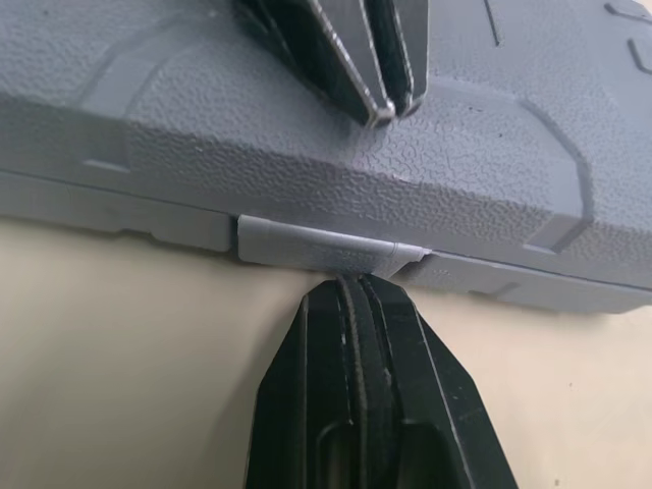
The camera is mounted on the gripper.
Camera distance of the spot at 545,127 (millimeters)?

82 millimeters

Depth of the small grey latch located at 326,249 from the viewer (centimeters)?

8.3 centimeters

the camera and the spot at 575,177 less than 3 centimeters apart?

No

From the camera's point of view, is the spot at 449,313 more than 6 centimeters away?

Yes

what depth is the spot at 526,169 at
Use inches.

3.0 inches

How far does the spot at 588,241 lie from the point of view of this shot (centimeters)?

7.9 centimeters

